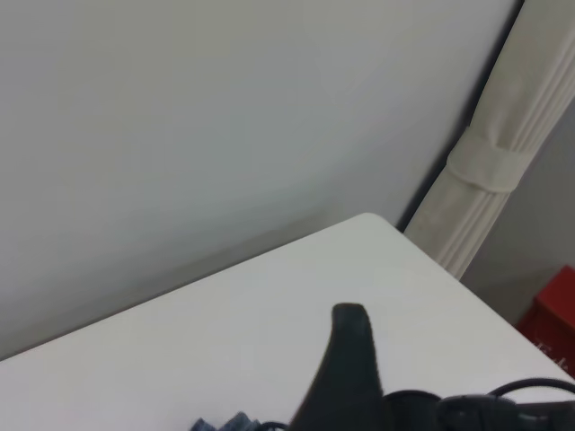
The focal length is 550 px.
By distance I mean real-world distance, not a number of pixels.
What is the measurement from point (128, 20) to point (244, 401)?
16.35 inches

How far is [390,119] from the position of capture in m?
1.009

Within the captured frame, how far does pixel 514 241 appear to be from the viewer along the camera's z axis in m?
1.577

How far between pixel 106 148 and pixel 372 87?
0.467m

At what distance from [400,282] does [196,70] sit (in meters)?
0.458

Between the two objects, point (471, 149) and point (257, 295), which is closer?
point (257, 295)

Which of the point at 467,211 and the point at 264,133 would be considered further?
the point at 467,211

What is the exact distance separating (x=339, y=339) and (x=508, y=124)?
117.6 cm

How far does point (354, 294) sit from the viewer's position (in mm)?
811

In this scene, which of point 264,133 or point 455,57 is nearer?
point 264,133

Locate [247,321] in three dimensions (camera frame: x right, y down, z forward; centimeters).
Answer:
(-6.0, 12.9, 71.1)

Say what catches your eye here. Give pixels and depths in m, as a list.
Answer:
- tied cream curtain (490,162): 1.232 m

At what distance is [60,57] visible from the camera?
487 mm

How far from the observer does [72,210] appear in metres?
0.608

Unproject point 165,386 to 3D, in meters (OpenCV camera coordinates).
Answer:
(-0.140, 0.181, 0.607)

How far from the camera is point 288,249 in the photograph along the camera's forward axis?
2.777 feet

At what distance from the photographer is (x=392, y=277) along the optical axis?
868 mm

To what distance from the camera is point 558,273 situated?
1.504 meters
